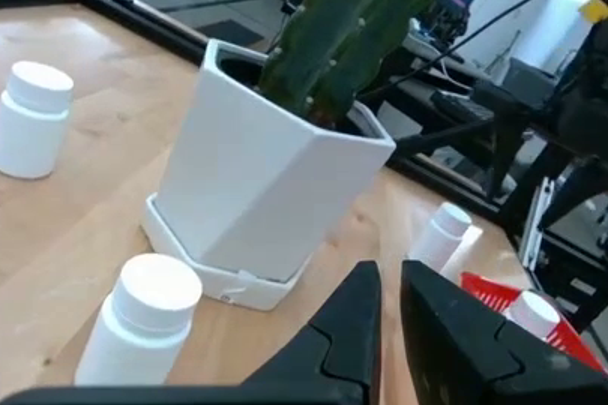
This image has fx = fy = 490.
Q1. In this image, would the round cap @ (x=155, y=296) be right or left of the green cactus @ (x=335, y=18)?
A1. Left.

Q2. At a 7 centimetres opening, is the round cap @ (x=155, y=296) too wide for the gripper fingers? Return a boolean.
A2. False

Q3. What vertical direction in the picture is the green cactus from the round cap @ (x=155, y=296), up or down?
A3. Up.

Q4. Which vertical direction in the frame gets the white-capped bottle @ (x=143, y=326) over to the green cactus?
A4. Up.

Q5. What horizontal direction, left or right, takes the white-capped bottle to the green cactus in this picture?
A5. Right.

